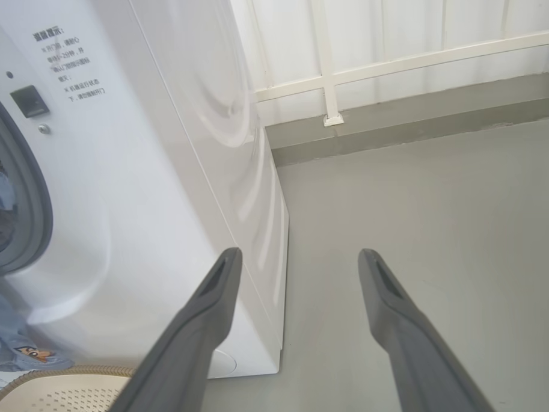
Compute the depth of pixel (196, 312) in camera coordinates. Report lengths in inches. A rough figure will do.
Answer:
3in.
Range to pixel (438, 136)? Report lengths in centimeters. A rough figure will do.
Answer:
101cm.
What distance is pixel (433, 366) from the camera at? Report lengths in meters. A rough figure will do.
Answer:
0.06m.
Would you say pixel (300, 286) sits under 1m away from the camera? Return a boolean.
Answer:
True
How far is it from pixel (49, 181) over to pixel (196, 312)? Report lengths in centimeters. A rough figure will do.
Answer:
30cm.
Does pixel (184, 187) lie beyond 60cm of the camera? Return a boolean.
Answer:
False
